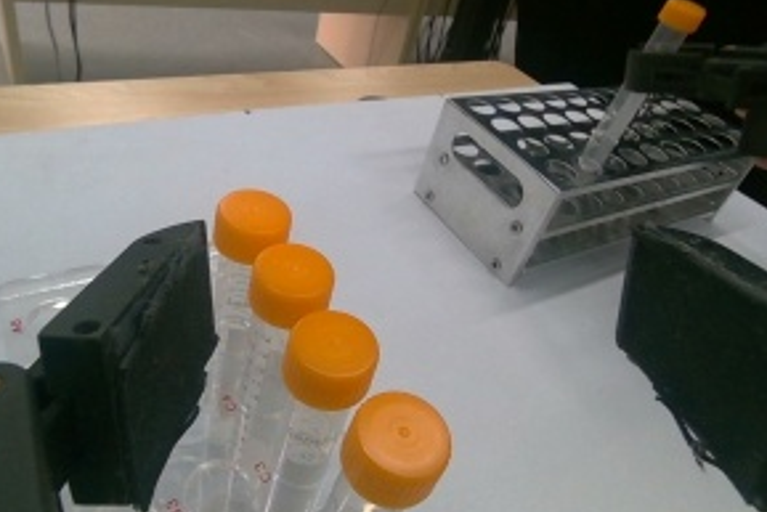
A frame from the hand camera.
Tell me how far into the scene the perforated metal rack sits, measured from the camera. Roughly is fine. The perforated metal rack sits 13 in from the camera.
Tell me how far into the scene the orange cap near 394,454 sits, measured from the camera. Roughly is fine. The orange cap near 394,454 sits 4 in from the camera.
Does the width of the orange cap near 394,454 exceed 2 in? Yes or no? no
